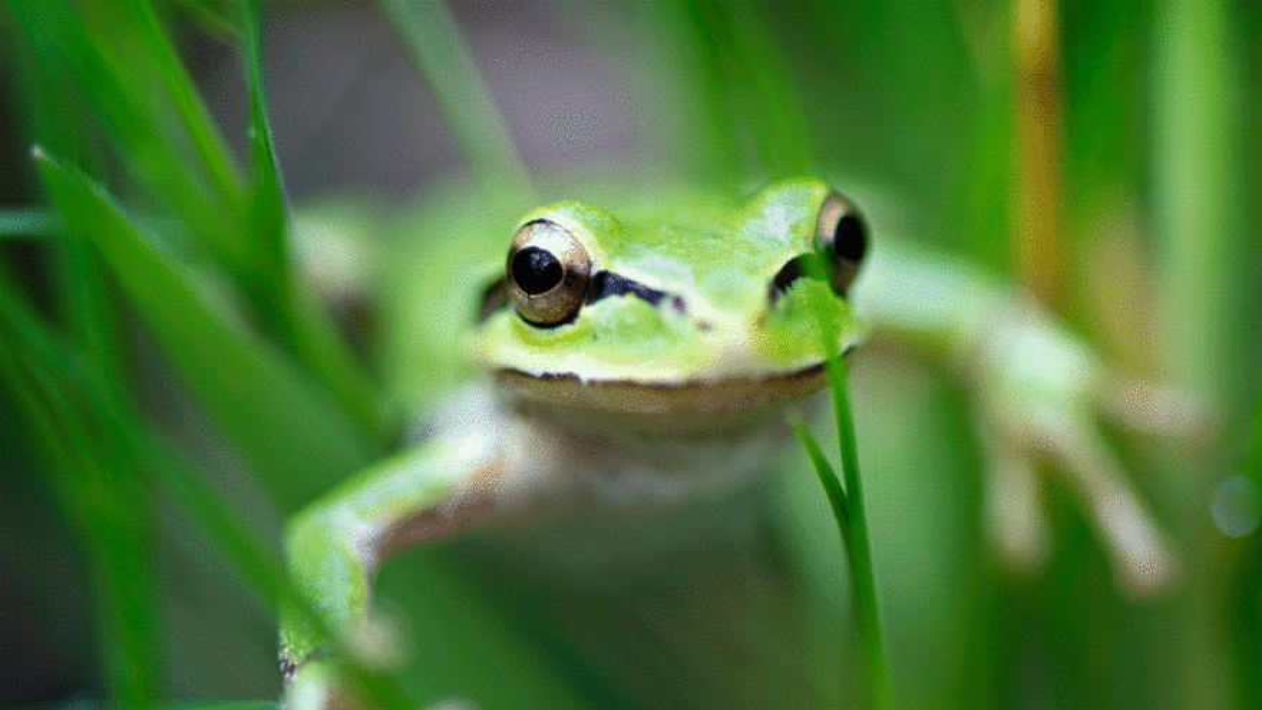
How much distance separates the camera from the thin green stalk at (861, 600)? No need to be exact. 46mm
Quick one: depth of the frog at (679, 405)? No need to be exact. 55mm
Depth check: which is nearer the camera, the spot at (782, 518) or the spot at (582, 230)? the spot at (582, 230)
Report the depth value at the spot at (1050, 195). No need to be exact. 66mm
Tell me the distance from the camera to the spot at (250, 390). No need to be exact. 62mm
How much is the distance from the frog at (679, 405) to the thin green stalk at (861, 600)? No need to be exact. 12mm
